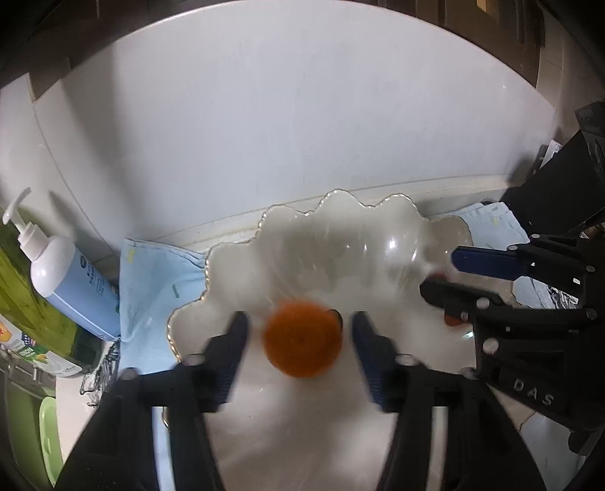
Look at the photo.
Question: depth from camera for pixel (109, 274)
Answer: ~190 mm.

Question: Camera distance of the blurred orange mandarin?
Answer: ~103 mm.

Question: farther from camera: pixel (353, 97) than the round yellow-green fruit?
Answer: Can't see any round yellow-green fruit.

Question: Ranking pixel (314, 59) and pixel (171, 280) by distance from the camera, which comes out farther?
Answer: Pixel (171, 280).

